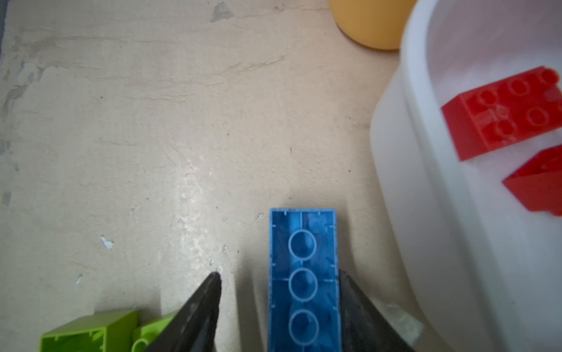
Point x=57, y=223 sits 4.9 in from the camera.
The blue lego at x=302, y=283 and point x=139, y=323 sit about 3.8 in from each other.
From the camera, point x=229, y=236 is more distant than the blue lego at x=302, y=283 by 1.1 in.
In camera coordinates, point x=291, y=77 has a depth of 5.3 in.
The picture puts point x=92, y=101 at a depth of 5.5 in.
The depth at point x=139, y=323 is 4.3 in.
